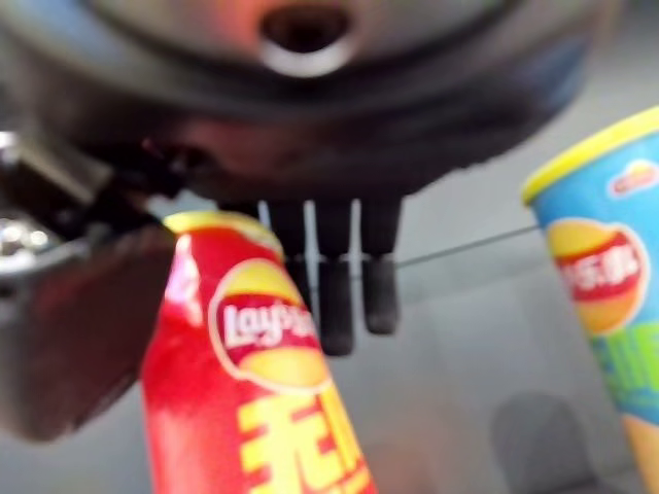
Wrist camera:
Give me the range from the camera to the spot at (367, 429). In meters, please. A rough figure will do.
0.28 m.
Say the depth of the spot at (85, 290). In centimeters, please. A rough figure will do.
6 cm.
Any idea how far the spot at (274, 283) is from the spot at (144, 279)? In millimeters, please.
35 mm.
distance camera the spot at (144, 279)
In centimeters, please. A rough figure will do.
7 cm.
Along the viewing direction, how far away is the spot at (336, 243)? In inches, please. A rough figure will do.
5 in.
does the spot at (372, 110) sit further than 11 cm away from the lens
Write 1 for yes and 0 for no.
0
